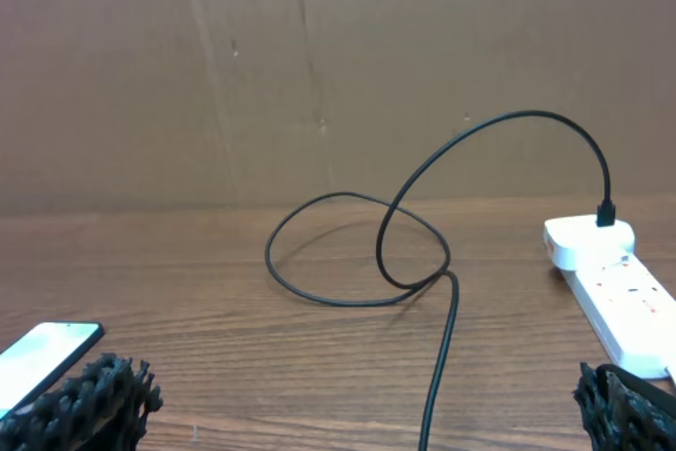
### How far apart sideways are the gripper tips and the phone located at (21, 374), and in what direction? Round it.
left by 30 centimeters

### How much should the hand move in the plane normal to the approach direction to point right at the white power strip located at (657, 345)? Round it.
right by 20 centimeters, down by 13 centimeters

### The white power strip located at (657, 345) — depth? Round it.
approximately 31 centimeters

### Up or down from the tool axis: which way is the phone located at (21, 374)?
down

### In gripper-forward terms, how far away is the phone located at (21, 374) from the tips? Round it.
approximately 21 centimeters

